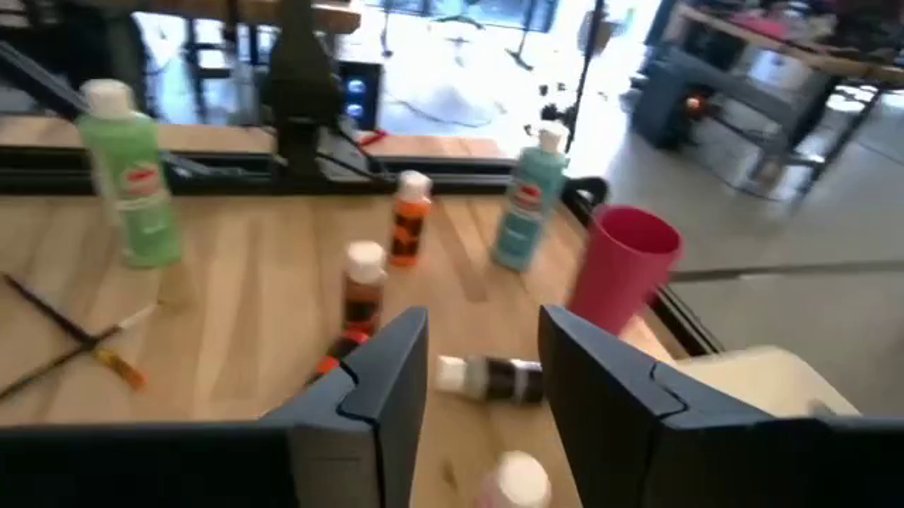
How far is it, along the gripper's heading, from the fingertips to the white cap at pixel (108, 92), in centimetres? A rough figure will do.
27 centimetres.

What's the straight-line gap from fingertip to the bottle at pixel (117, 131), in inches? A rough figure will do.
15 inches.

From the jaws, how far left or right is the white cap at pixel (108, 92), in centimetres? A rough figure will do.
27 centimetres left.

